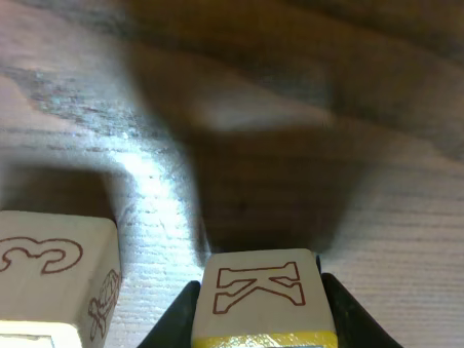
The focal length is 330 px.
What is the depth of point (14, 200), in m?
0.084
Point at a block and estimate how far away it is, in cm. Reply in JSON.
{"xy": [264, 322], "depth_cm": 7.1}
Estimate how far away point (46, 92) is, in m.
0.068
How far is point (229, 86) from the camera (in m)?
0.070
